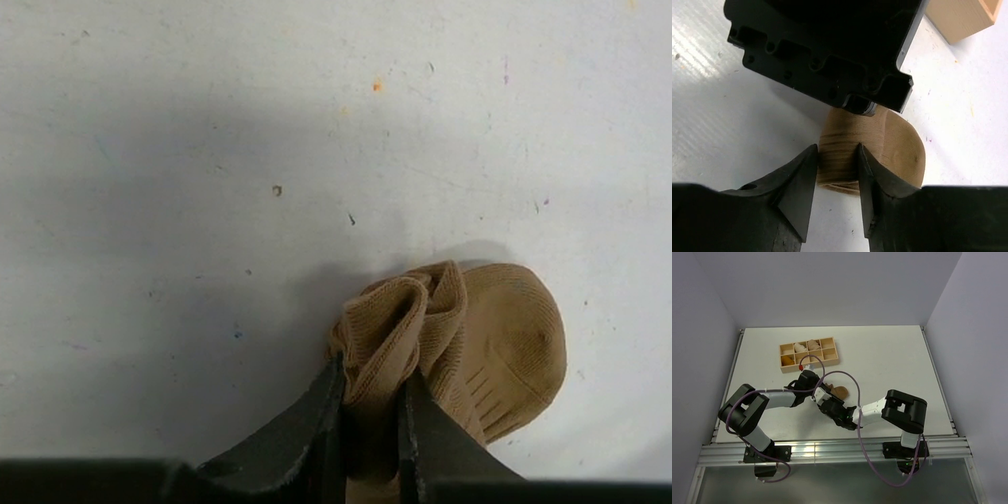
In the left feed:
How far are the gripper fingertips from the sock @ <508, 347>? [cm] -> ~7.2 cm
